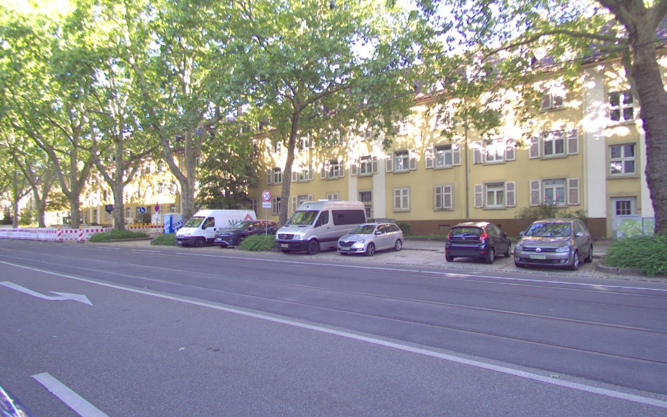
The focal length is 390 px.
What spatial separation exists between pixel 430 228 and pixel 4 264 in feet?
79.8

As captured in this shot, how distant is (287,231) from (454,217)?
563 inches

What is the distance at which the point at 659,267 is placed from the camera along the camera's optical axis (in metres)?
10.8

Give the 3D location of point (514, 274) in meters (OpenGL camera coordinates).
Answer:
(5.19, -1.83, -11.31)

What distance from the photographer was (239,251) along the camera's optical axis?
69.8 feet

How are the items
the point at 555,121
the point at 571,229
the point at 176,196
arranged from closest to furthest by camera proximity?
the point at 571,229
the point at 555,121
the point at 176,196

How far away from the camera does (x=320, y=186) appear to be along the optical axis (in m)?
35.3

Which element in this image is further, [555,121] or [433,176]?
[433,176]

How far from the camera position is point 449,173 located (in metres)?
28.2

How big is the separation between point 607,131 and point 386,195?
1452 centimetres

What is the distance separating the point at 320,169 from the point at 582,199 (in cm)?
2011

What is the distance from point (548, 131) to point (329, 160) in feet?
56.0

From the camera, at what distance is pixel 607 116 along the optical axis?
22600mm

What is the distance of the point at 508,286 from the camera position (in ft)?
28.0

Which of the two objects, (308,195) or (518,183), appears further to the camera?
(308,195)

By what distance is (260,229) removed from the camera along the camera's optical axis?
79.4 feet

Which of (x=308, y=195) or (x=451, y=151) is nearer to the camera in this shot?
(x=451, y=151)

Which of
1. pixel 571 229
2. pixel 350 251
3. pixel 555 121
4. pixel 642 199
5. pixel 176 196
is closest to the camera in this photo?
pixel 571 229

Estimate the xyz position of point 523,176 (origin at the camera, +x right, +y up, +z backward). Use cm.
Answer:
(1213, 196, -2527)

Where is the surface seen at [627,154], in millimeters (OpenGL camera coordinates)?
(17809, 3152, -24213)

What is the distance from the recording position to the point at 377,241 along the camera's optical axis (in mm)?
18113

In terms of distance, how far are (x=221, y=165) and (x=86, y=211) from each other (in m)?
43.0

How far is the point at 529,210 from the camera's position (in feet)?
76.0
